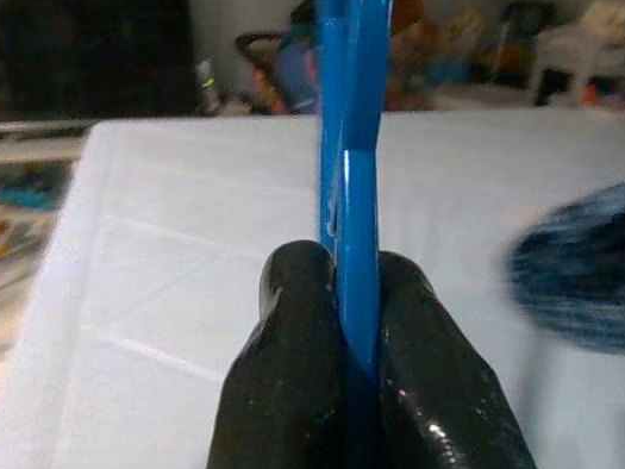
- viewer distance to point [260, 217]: 419 mm
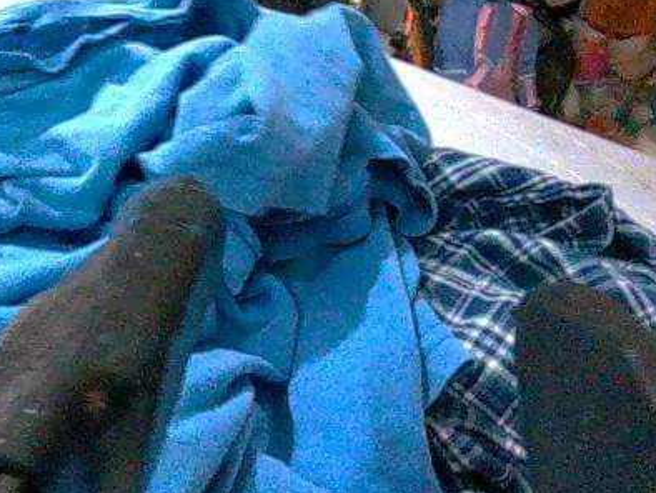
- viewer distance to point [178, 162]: 192 mm
